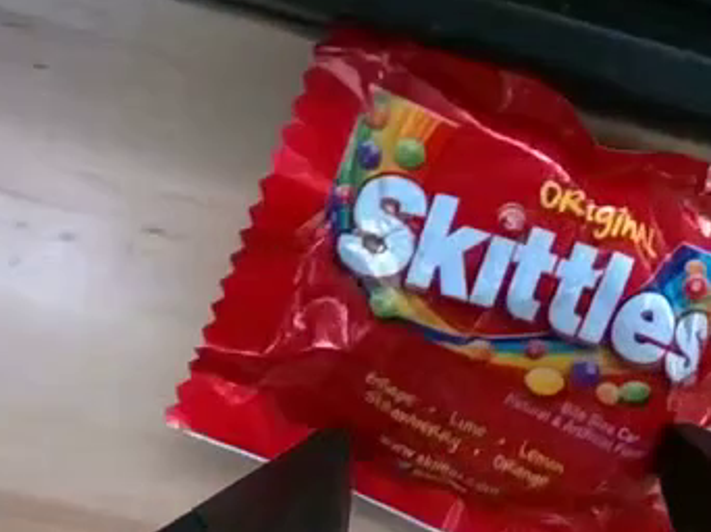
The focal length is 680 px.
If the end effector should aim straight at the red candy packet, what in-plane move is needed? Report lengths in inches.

0.1 inches left; 1.1 inches up

